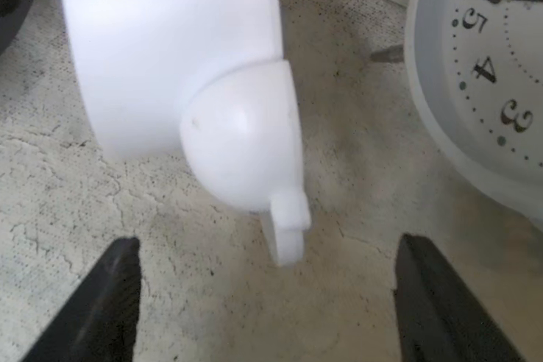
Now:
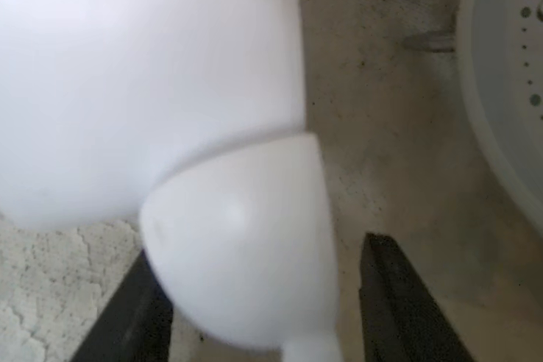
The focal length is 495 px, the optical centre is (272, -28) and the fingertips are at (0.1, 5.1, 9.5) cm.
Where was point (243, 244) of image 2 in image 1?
[245, 125]
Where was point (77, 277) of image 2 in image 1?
[113, 235]
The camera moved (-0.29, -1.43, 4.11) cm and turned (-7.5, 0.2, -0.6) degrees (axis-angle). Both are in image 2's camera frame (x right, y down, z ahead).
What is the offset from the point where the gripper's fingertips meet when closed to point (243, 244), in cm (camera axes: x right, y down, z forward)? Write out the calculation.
In image 1: (245, 125)
Lens distortion: small
Corrected for the turn = (245, 125) rotated by (7.5, -0.2, 0.6) degrees = (243, 56)
Shift in y = 56 - 244 = -188 px
Pixels from centre = 56 - (-28) = 84 px
Depth = (focal length × move down - pixels from centre × move ahead) / shift = (495 × (-1.43) - 84 × 4.11) / (-188) = (-707.85 - 345.24) / (-188) = -1053.09 / (-188) = 5.6 cm
Right of the camera ≈ -0.3 cm
Down from the camera ≈ 2.9 cm
Offset = (right, down, depth) - fingertips = (-0.3, 2.9, 5.6) - (0.1, 5.1, 9.5) = (-0.4, -2.2, -3.9) cm
Between the fingers? no
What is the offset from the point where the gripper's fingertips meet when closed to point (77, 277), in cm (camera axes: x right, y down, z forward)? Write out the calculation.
In image 1: (113, 235)
Lens distortion: small
Corrected for the turn = (113, 235) rotated by (7.5, -0.2, 0.6) degrees = (118, 156)
Shift in y = 156 - 277 = -121 px
Pixels from centre = 156 - (-28) = 184 px
Depth = (focal length × move down - pixels from centre × move ahead) / shift = (495 × (-1.43) - 184 × 4.11) / (-121) = (-707.85 - 756.24) / (-121) = -1464.09 / (-121) = 12.1 cm
Right of the camera ≈ -4.8 cm
Down from the camera ≈ 6.9 cm
Offset = (right, down, depth) - fingertips = (-4.8, 6.9, 12.1) - (0.1, 5.1, 9.5) = (-4.9, 1.8, 2.6) cm
Between the fingers? no
